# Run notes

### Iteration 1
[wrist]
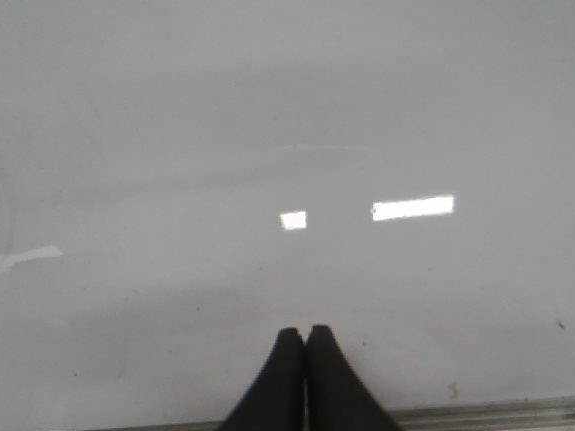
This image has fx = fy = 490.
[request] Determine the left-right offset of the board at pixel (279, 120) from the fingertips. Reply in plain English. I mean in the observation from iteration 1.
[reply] In the left-right direction, the board at pixel (279, 120) is displaced from the claw by 0.8 centimeters to the left.

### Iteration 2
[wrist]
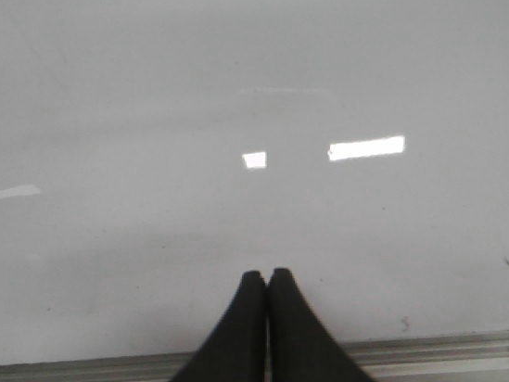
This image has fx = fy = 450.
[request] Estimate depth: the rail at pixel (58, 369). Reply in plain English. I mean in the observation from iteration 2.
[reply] The rail at pixel (58, 369) has a depth from the camera of 16.9 centimeters.
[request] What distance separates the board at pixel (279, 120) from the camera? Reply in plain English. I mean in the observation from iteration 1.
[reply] The board at pixel (279, 120) has a depth from the camera of 15.8 centimeters.
